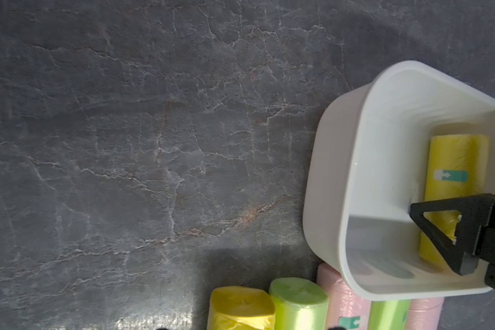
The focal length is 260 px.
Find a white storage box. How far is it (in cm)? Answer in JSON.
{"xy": [380, 123], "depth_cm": 25.8}
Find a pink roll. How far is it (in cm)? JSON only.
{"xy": [349, 308], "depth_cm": 22.1}
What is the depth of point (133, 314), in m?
0.192
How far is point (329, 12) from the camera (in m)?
0.222
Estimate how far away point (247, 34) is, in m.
0.197
